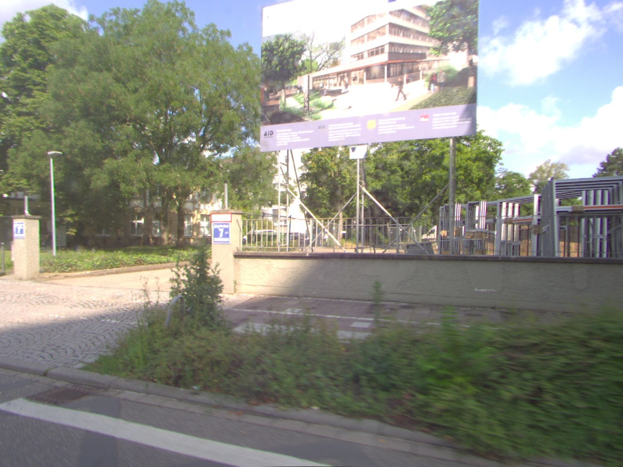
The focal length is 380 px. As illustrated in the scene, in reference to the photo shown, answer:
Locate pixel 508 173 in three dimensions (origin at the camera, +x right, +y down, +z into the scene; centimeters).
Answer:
(4014, -1167, 7855)

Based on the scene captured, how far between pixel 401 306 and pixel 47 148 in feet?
68.3

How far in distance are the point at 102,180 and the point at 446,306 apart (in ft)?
54.5

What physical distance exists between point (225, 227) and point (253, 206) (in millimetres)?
14008

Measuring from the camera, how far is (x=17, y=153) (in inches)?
926

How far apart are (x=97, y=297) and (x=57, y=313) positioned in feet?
5.04

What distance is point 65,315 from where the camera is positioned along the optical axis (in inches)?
298

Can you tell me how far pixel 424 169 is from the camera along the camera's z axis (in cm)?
3219

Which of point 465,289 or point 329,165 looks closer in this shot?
point 465,289

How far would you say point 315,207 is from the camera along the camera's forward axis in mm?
39591

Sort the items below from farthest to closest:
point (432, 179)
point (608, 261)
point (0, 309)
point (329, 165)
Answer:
point (329, 165), point (432, 179), point (0, 309), point (608, 261)

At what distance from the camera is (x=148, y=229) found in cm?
3772

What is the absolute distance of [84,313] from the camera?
774cm

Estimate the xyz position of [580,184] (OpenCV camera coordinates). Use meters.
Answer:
(5.56, -0.96, 7.97)

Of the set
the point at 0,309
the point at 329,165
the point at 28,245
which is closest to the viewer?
the point at 0,309

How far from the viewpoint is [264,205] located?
2668cm

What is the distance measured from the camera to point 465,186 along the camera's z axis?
34.2m

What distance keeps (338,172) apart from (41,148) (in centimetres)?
2223

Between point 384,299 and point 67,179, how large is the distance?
68.1 ft

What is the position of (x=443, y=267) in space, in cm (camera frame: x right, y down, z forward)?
(263, 66, 764)

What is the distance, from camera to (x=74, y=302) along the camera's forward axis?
8.87 metres

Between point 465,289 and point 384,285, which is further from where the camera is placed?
point 384,285
